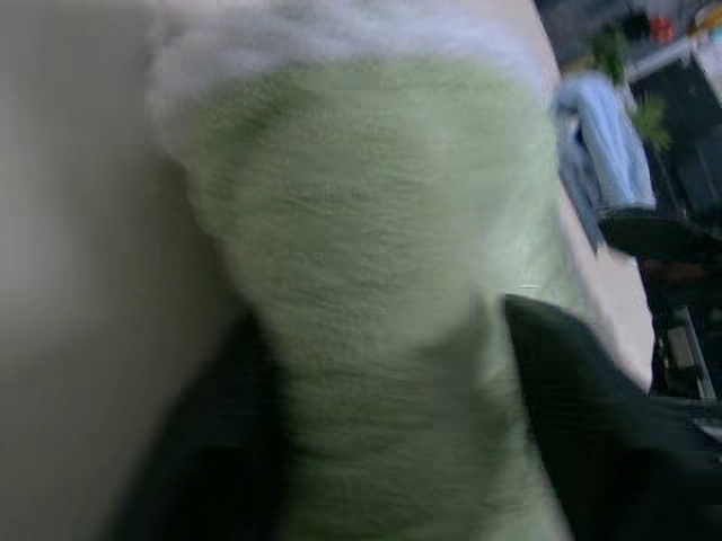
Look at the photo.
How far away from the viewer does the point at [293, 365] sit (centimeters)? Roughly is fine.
7
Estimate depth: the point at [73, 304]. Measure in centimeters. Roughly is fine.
7
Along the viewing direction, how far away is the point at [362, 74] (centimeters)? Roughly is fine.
7
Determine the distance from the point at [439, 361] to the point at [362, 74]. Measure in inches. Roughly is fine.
2
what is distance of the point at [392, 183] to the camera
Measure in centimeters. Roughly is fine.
7
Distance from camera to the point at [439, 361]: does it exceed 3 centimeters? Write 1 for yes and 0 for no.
1
